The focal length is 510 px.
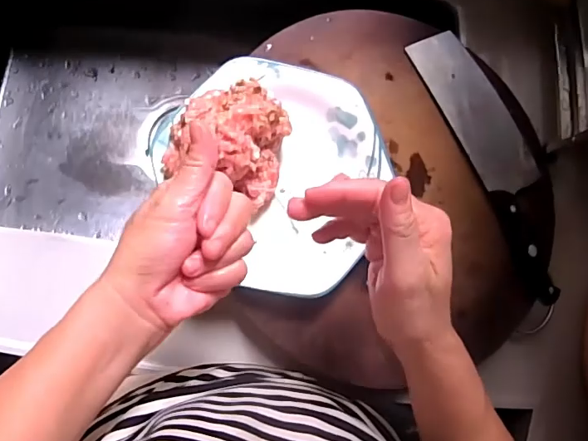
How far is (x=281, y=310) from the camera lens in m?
0.437

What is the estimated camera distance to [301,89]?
45.3 cm

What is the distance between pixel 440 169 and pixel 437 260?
0.234m

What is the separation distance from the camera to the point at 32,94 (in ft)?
2.220

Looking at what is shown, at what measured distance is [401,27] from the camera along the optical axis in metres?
0.512

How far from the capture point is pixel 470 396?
0.301 meters

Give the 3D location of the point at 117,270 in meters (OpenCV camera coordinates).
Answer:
(-0.102, 0.028, 0.285)

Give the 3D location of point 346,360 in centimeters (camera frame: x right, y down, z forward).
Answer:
(4.9, 12.3, 44.3)

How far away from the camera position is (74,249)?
46.6 centimetres

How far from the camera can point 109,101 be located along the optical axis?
0.703m

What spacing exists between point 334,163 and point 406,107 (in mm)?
103

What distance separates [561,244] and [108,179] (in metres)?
0.603

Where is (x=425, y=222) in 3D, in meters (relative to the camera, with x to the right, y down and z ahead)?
(0.074, 0.000, 0.281)

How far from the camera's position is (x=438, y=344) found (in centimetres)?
28.5

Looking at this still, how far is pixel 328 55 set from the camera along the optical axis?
0.485 meters
